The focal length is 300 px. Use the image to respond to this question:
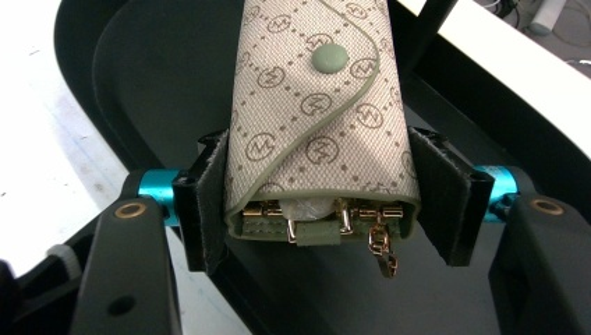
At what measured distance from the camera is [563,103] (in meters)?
0.20

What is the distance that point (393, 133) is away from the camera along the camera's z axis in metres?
0.09

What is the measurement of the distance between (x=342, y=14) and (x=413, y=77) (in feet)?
0.28

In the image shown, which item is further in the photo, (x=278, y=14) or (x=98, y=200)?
(x=98, y=200)

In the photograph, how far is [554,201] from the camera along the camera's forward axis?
70 millimetres

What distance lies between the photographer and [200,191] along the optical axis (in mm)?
73

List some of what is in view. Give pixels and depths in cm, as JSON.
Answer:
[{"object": "pouch", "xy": [314, 126], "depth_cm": 8.5}, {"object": "glossy black tray floor", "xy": [159, 90], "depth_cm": 16.3}, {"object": "round green snap", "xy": [331, 57], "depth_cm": 9.1}]

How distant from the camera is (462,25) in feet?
0.73

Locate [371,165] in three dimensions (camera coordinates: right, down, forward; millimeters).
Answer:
(21, 0, 83)

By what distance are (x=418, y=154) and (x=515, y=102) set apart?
87mm

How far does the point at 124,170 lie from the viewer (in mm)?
145

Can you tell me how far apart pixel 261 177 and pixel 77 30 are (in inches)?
5.60

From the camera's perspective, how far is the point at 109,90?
161 millimetres

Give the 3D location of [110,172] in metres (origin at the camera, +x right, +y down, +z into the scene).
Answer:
(-0.088, 0.003, 0.144)

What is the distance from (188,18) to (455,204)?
180 millimetres

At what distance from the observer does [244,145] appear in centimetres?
8.8

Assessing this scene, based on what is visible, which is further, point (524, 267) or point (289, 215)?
point (289, 215)

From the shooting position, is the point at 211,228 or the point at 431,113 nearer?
the point at 211,228
